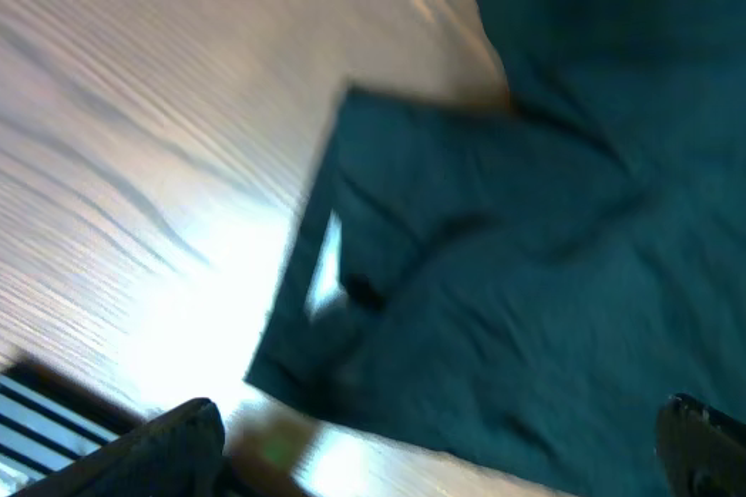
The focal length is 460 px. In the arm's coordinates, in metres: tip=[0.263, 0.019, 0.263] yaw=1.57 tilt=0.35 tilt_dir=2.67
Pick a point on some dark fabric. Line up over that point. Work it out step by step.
Dark fabric: pixel (605, 241)
Spot straight below the gripper: (383, 250)
Offset right in the picture: about 0.181 m
Offset up in the picture: about 0.007 m
Picture right, in the arm's axes = (cos(yaw), sin(yaw)) = (cos(1.57), sin(1.57)) = (0.001, 1.000)
Picture up, in the arm's axes = (-sin(yaw), cos(yaw)) = (-1.000, 0.001)
Move = offset right * picture right + offset up * picture up = 0.181 * (0.001, 1.000) + 0.007 * (-1.000, 0.001) = (-0.007, 0.181) m
New position = tip + move = (0.263, 0.019) + (-0.007, 0.181) = (0.256, 0.200) m
Distance to move = sqrt((-0.007)^2 + 0.181^2) = 0.181 m
Lined up before the move (within 0.02 m)? 0.181 >= 0.02, so no
